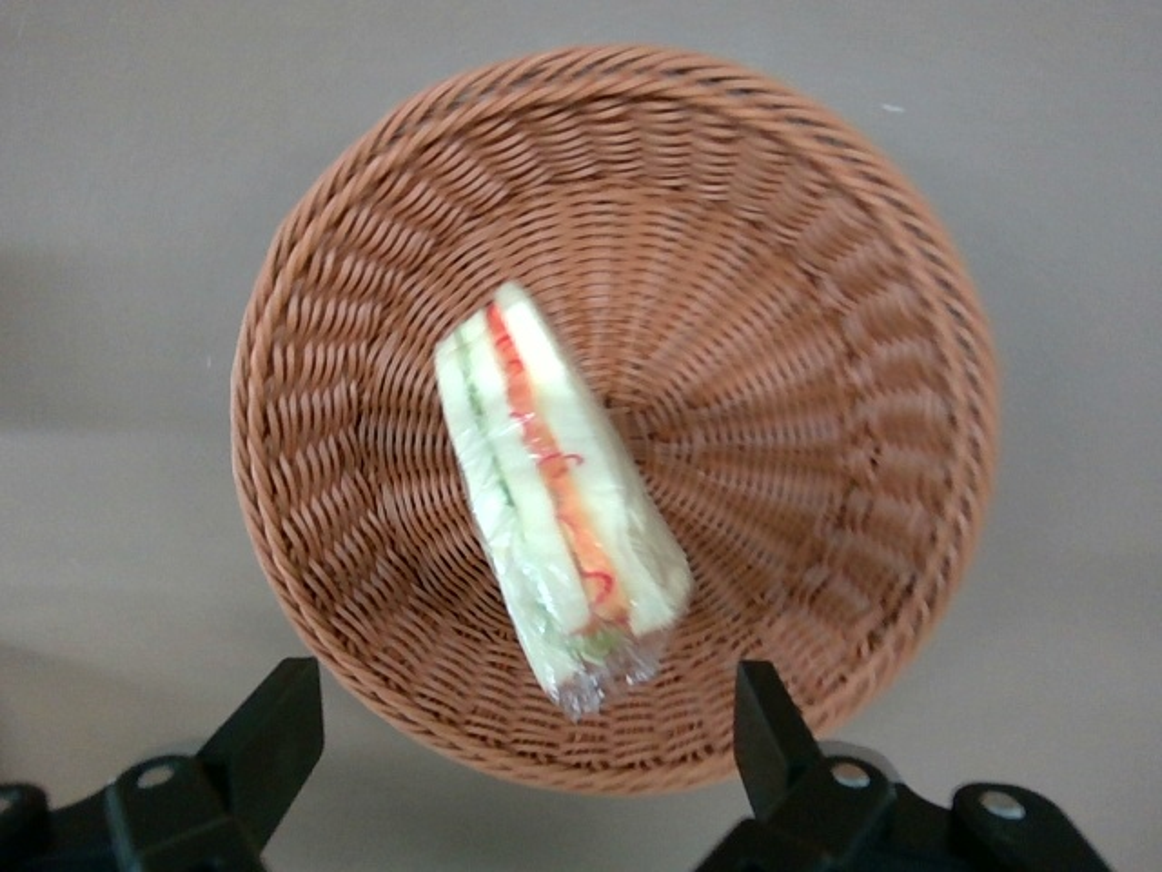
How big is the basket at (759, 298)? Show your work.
Real size ≈ 28.9 cm
Edges: (233, 419), (995, 419)
Size in the image = 995 - 233 = 762 px
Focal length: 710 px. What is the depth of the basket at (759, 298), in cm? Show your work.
Depth = focal length * real size / size in the image = 710 * 28.9 / 762 = 26.9 cm
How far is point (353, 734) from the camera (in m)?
0.361
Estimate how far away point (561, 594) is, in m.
0.211
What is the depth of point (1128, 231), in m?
0.293
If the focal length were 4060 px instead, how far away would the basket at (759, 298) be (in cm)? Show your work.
Depth = focal length * real size / size in the image = 4060 * 28.9 / 762 = 154.0 cm
